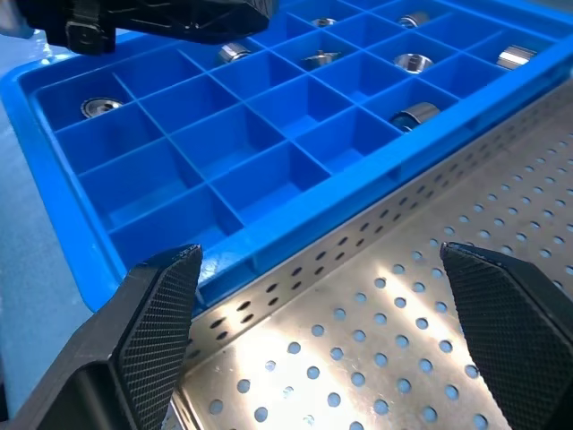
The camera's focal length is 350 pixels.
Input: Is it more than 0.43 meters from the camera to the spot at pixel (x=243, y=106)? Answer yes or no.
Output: No.
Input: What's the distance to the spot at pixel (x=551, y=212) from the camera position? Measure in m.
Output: ~0.237 meters.
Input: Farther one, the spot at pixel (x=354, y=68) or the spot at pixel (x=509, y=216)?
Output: The spot at pixel (x=354, y=68).
